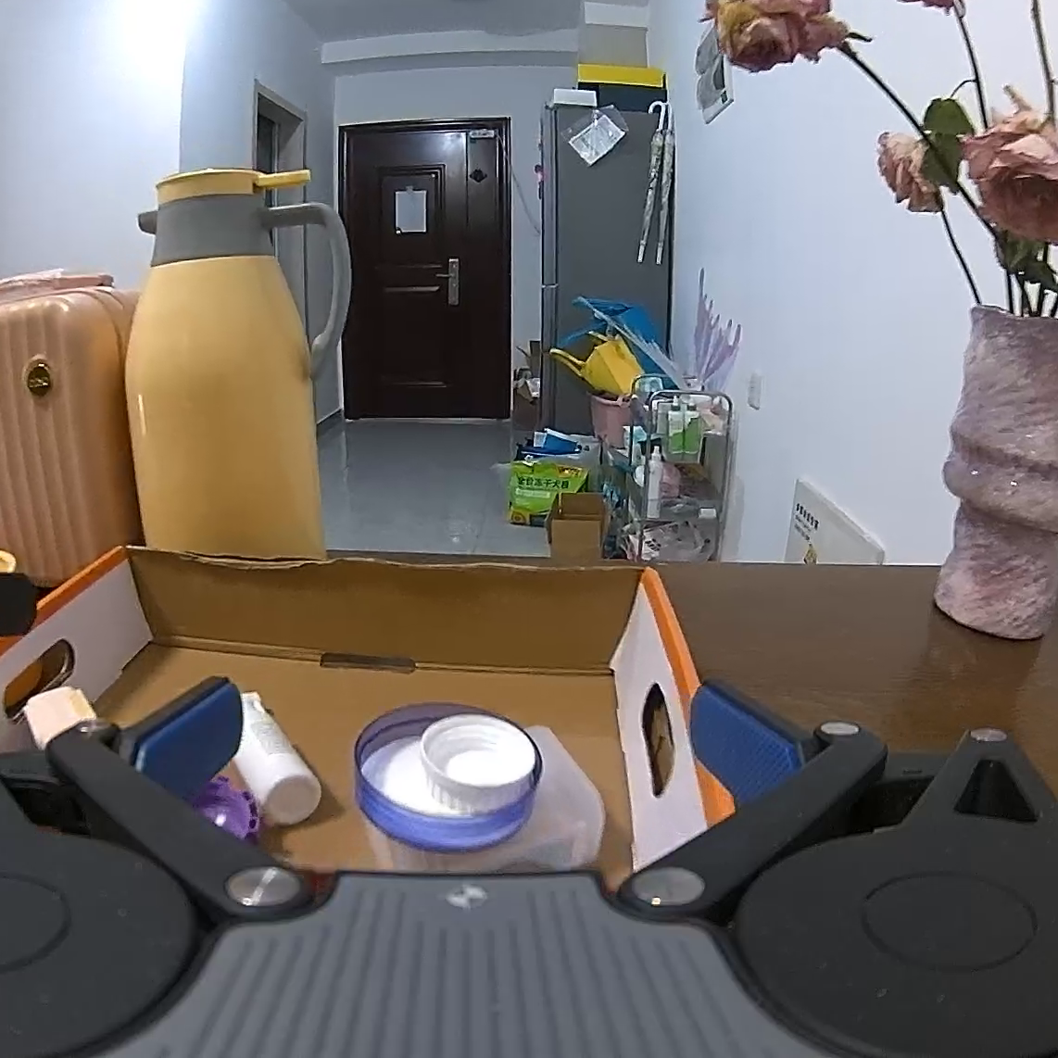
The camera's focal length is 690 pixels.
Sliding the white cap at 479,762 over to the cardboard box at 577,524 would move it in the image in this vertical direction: up.
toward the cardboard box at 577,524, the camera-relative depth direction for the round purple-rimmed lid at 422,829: farther
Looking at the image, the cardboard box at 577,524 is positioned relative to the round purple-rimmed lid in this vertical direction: up.
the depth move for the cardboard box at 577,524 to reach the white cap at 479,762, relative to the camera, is closer
